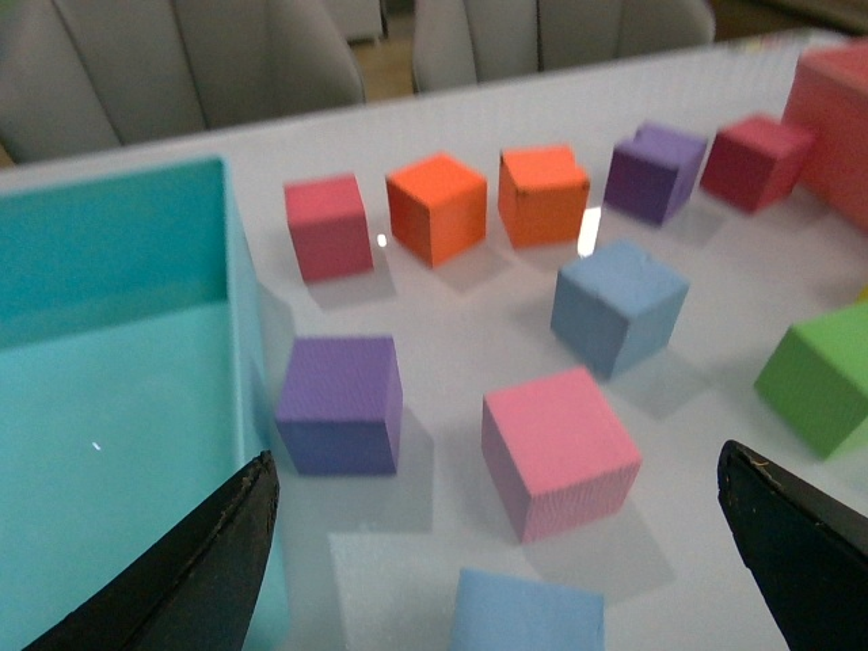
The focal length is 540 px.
Suppose the purple cube seen at (655, 166) is moved to where the green block seen at (811, 380) now sits. Which way does it go in the image, right or left?
=> right
Should a gripper that must stay clear of the green block seen at (811, 380) avoid moving right from the purple cube seen at (655, 166), as seen by the camera?
=> yes
